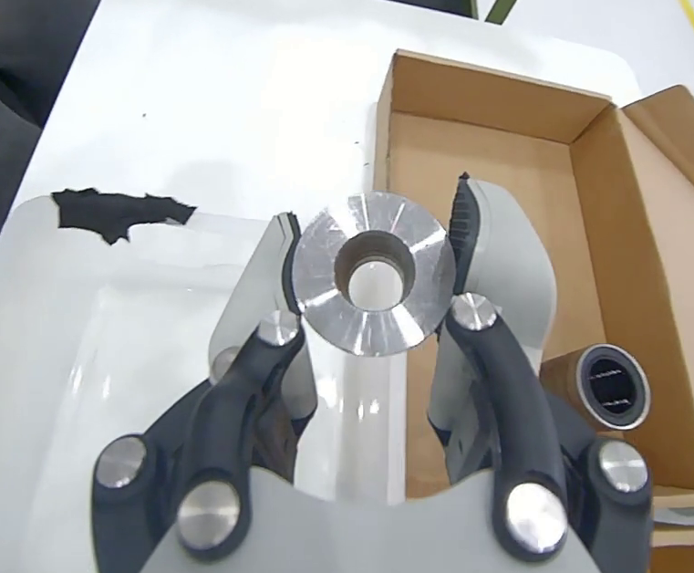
<question>Compute the depth of point (96, 359) in camera coordinates.</question>
<answer>299 millimetres.</answer>
<question>Compute the depth of point (600, 26) in camera coordinates.</question>
<answer>1512 millimetres.</answer>
<question>Compute the depth of point (129, 94) in camera coordinates.</question>
<answer>362 millimetres.</answer>
<question>Compute the depth of point (376, 182) in camera coordinates.</question>
<answer>343 millimetres.</answer>
<question>Compute the depth of point (592, 302) in camera coordinates.</question>
<answer>360 millimetres.</answer>
<question>Compute the depth of point (125, 421) in camera coordinates.</question>
<answer>291 millimetres.</answer>
<question>need distance point (572, 386) to point (600, 26)</question>
<answer>1882 millimetres.</answer>
<question>Give me the direct distance from point (376, 182) to point (96, 359).</question>
<answer>225 millimetres.</answer>
